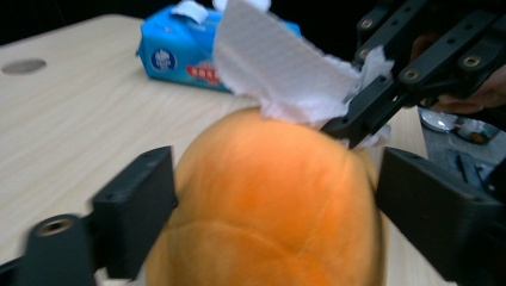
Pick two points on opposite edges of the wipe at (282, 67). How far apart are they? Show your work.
True size ~ 6.9 cm
Endpoints: (214, 44), (357, 94)
Size in the image = sqrt((357 - 214)**2 + (94 - 44)**2) = 151 px
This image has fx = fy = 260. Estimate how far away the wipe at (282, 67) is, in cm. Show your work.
Depth = focal length * true size / size in the image = 260 * 6.9 / 151 = 11.9 cm
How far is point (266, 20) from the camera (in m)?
0.10
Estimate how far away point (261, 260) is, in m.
0.07
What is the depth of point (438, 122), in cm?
147.5
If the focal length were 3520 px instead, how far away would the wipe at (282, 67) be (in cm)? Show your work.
Depth = focal length * true size / size in the image = 3520 * 6.9 / 151 = 160.8 cm
